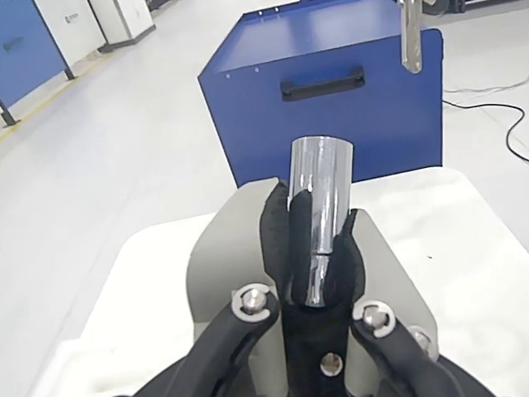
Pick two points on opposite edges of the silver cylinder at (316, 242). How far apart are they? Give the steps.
Actual span: about 5.1 cm
Edges: (312, 306), (323, 137)
Span in the image = sqrt((323 - 312)^2 + (306 - 137)^2) = 169 px
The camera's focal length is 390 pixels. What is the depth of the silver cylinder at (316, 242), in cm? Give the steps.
Depth = focal length * actual span / span in the image = 390 * 5.1 / 169 = 11.8 cm
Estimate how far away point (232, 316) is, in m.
0.081
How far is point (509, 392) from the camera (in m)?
0.355
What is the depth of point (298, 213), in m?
0.114
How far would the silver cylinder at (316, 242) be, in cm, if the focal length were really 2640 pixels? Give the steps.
Depth = focal length * actual span / span in the image = 2640 * 5.1 / 169 = 79.7 cm
